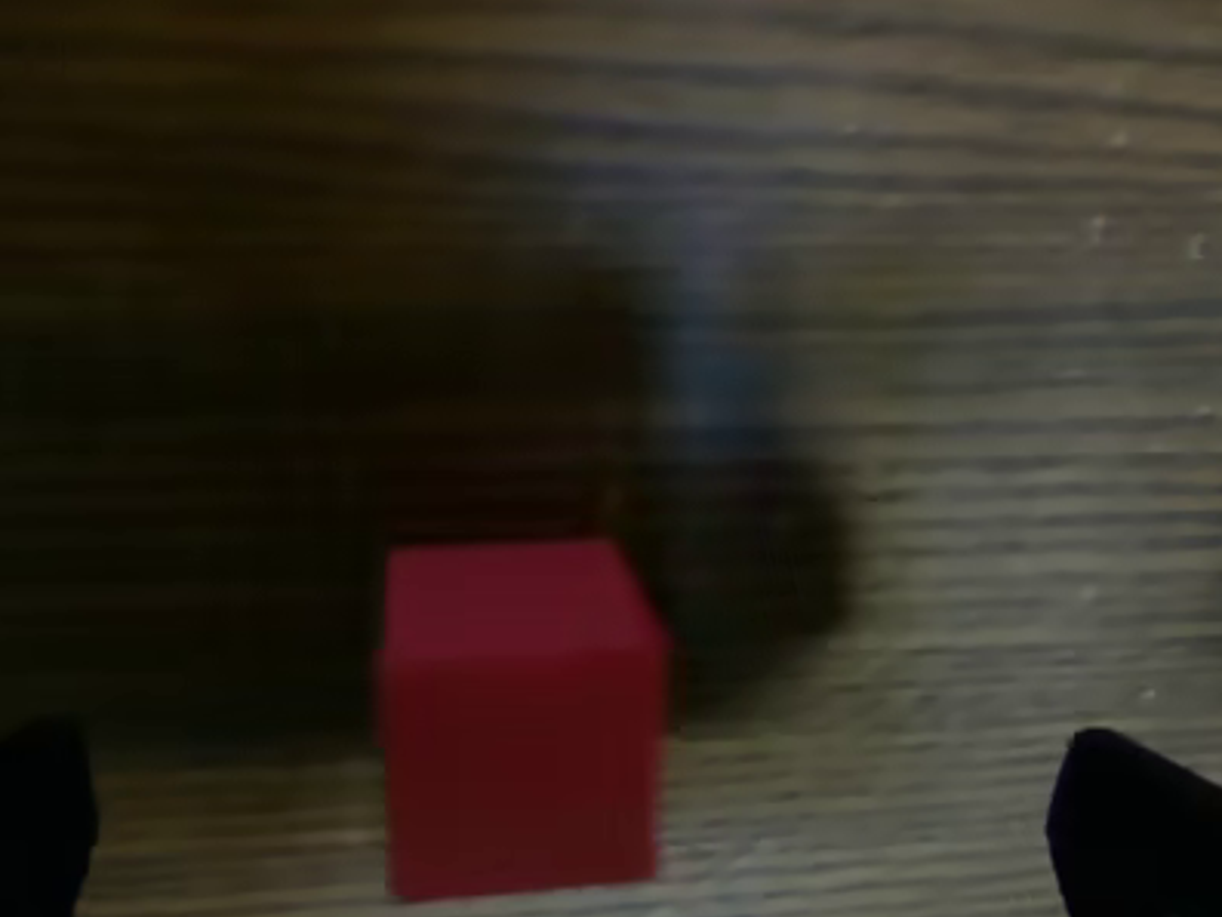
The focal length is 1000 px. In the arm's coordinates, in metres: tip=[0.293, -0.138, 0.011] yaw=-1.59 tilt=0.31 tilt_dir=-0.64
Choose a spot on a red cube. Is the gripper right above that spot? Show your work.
Red cube: at (518, 715)
Where the gripper would land: (562, 786)
Gap right in the picture: about -0.005 m
Gap up in the picture: about 0.011 m
Picture right, in the arm's axes = (cos(yaw), sin(yaw)) = (cos(-1.59), sin(-1.59)) = (-0.019, -1.000)
Picture up, in the arm's axes = (-sin(yaw), cos(yaw)) = (1.000, -0.019)
Move = gap right * picture right + gap up * picture up = -0.005 * (-0.019, -1.000) + 0.011 * (1.000, -0.019) = (0.011, 0.005) m
Target = tip + move = (0.293, -0.138) + (0.011, 0.005) = (0.304, -0.133) m
Distance to move = sqrt(0.011^2 + 0.005^2) = 0.012 m
Lined up (within 0.02 m)? 0.012 < 0.02, so yes
